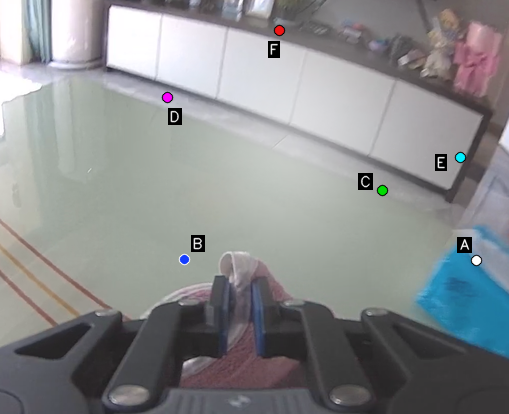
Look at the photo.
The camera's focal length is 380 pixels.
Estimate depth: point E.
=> 1.3m
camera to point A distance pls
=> 0.3m
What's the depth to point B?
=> 0.3m
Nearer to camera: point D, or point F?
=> Point F
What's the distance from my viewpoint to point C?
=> 1.4m
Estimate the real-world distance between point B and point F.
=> 1.5m
